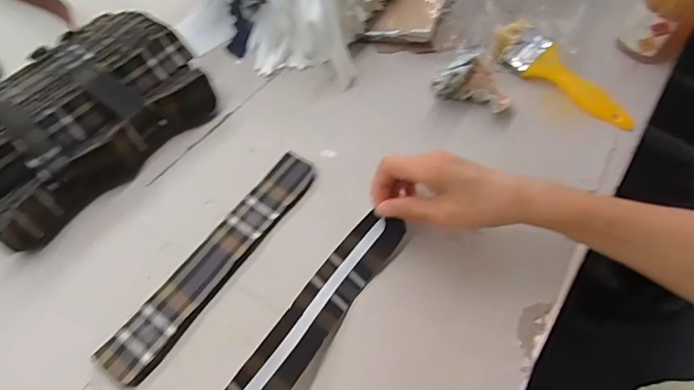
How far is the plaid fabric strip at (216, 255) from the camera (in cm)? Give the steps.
Opposite edges: (311, 164), (108, 377)
Real span ≈ 27.4 cm
Span in the image = √((311 − 108)² + (377 − 164)²) = 294 px
Focal length ≈ 450 px
Distance from the camera = focal length × real span ÷ span in the image = 450 × 27.4 ÷ 294 = 41.9 cm
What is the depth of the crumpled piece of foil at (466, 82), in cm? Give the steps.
Opposite edges: (435, 96), (507, 96)
Real span ≈ 8.0 cm
Span in the image = 507 − 435 = 72 px
Distance from the camera = focal length × real span ÷ span in the image = 450 × 8.0 ÷ 72 = 50.0 cm
